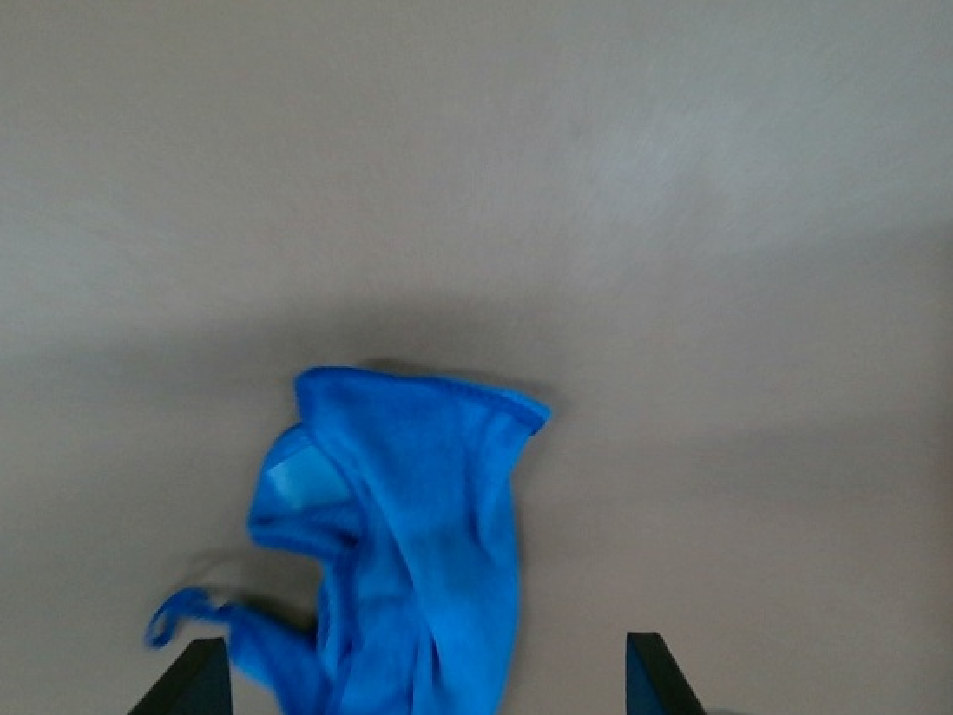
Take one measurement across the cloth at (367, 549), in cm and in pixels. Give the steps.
Real span ≈ 12.5 cm
Opposite edges: (257, 483), (514, 637)
Span in pixels = √((514 - 257)² + (637 - 483)²) = 300 px
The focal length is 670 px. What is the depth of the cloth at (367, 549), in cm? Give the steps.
Distance from the camera = focal length · real span / span in pixels = 670 · 12.5 / 300 = 27.9 cm
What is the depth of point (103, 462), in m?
0.291
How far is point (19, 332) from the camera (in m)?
0.280
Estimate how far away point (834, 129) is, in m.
0.250
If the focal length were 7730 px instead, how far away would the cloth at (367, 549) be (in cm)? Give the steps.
Distance from the camera = focal length · real span / span in pixels = 7730 · 12.5 / 300 = 322.1 cm
